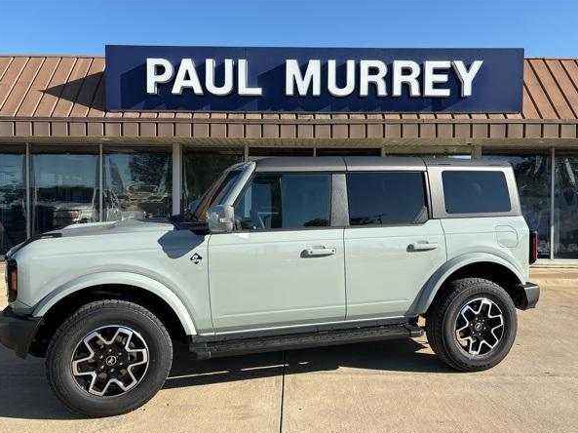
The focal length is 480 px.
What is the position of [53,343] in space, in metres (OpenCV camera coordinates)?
(-1.69, 0.91, 3.48)

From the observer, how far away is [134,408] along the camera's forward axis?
3614 mm

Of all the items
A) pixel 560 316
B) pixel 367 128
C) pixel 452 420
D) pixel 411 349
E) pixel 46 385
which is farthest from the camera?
pixel 367 128

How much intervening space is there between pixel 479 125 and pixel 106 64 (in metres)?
6.71

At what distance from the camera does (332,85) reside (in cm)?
874

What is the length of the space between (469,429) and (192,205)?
3168 millimetres

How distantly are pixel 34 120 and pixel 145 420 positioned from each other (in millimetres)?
6501

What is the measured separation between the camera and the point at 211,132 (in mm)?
8299

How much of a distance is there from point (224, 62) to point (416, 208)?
5.66 m

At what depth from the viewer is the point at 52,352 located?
346 centimetres

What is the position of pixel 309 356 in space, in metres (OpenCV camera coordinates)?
(0.20, 1.39, 4.81)

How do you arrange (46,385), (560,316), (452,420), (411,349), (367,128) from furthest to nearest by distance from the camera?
(367,128), (560,316), (411,349), (46,385), (452,420)

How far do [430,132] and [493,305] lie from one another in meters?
4.52

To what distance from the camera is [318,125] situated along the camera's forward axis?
8.33m

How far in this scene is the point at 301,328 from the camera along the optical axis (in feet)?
13.2

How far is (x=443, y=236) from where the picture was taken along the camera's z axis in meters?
4.33

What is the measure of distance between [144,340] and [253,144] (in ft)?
22.2

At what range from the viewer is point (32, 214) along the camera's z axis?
10170mm

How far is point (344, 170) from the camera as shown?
14.0ft

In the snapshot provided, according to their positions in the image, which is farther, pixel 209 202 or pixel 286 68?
pixel 286 68

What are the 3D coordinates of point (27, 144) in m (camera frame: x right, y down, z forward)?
(-5.40, -1.48, 9.97)

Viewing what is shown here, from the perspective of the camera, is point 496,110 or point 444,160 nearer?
point 444,160

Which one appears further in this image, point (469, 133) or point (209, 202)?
point (469, 133)
